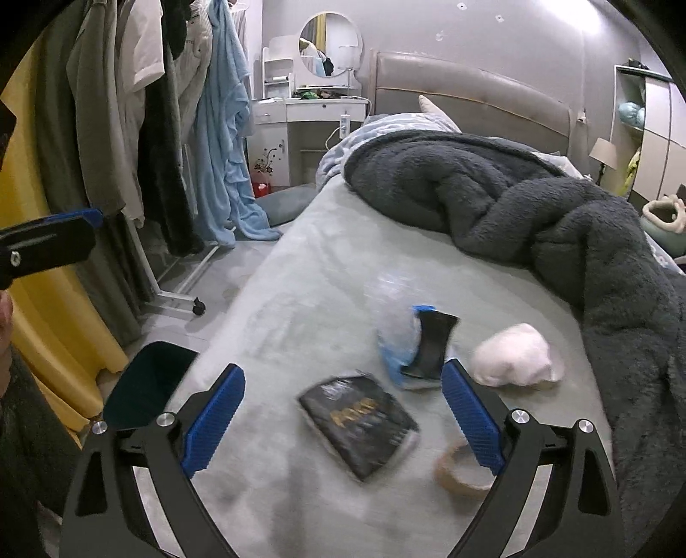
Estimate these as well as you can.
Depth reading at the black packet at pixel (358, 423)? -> 14.8 centimetres.
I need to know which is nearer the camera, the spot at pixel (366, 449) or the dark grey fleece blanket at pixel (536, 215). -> The spot at pixel (366, 449).
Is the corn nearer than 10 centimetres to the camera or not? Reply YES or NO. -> No corn in this image.
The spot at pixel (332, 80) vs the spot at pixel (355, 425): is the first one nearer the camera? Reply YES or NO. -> NO.
